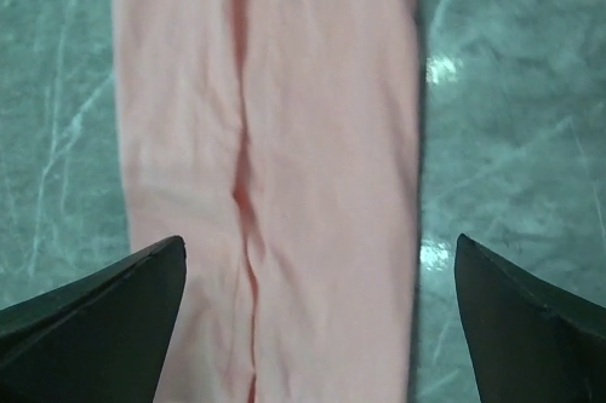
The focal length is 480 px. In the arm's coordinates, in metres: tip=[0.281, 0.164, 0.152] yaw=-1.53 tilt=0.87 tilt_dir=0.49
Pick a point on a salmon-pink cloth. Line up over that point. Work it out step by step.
Salmon-pink cloth: at (267, 59)
Going straight down, the gripper lands at: (436, 199)
Offset right in the image ≈ -0.110 m
Offset up in the image ≈ 0.085 m
Image right, in the arm's axes = (cos(yaw), sin(yaw)) = (cos(-1.53), sin(-1.53)) = (0.041, -0.999)
Image up, in the arm's axes = (-sin(yaw), cos(yaw)) = (0.999, 0.041)
Move = offset right × image right + offset up × image up = -0.110 × (0.041, -0.999) + 0.085 × (0.999, 0.041) = (0.080, 0.113) m
Target = tip + move = (0.281, 0.164) + (0.080, 0.113) = (0.361, 0.277) m
Length of the move = √(0.080² + 0.113²) = 0.138 m
Lined up before the move (within 0.02 m)? 0.138 ≥ 0.02, so no
